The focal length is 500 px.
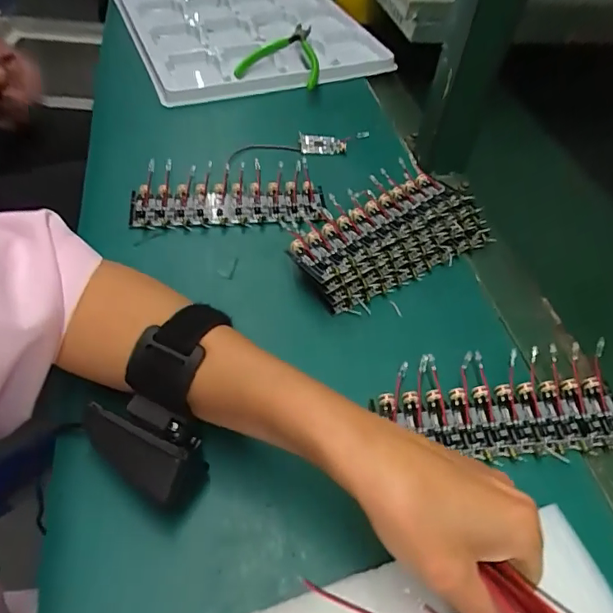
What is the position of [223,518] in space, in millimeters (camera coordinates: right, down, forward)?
(-45, 116, 272)

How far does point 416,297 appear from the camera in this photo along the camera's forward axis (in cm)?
38.0

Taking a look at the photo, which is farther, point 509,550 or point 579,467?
point 579,467

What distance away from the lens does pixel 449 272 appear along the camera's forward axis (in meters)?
0.400

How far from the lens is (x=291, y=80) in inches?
22.07

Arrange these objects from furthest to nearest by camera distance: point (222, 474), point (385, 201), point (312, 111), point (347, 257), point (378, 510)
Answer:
point (312, 111) → point (385, 201) → point (347, 257) → point (222, 474) → point (378, 510)

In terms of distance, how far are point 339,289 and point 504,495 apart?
186 mm

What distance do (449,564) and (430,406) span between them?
12.5cm

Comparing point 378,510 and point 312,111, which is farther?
point 312,111

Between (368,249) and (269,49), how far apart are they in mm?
353

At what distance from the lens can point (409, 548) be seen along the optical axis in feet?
0.654

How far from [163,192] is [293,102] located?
242 millimetres

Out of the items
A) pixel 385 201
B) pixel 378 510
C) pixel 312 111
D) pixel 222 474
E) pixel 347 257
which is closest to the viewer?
pixel 378 510

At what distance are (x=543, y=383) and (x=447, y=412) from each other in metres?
0.071

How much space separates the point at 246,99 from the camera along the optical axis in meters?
0.565

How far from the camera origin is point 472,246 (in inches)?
16.48

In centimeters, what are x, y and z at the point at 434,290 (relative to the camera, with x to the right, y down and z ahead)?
(9.9, -1.2, 38.6)

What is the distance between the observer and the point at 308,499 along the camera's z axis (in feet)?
0.929

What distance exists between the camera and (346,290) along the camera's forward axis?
0.362 m

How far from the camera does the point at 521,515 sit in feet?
0.664

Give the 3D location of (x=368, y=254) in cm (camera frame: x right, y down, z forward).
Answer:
(4.6, -3.9, 37.2)

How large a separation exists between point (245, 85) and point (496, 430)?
0.441m

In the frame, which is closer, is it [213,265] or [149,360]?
[149,360]
